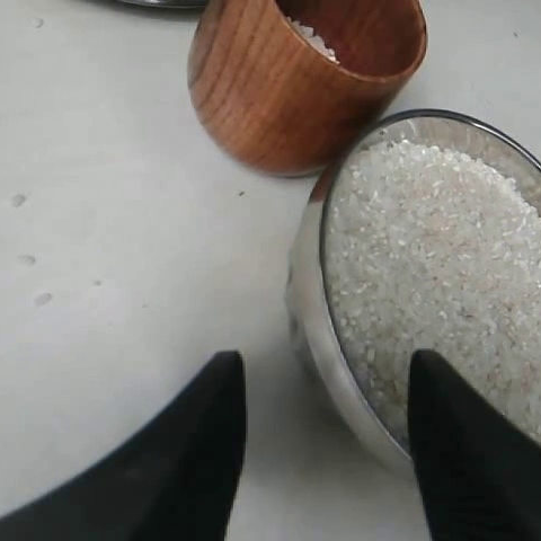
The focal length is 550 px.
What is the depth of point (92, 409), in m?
0.176
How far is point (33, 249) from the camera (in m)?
0.183
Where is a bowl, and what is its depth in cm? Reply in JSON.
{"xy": [283, 107], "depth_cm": 18.5}
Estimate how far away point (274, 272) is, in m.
0.225
